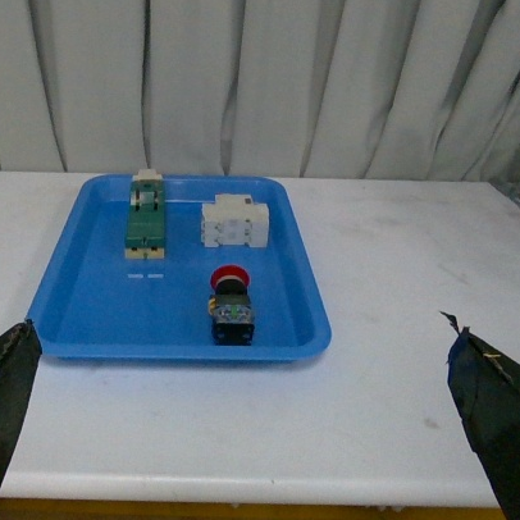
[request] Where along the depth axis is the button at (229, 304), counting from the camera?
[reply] In this image, the depth of the button at (229, 304) is roughly 0.464 m.
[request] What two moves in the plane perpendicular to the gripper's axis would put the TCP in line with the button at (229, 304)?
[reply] Aligning the claw with the button at (229, 304) in the gripper's own frame takes 0.027 m to the right and 0.229 m down.
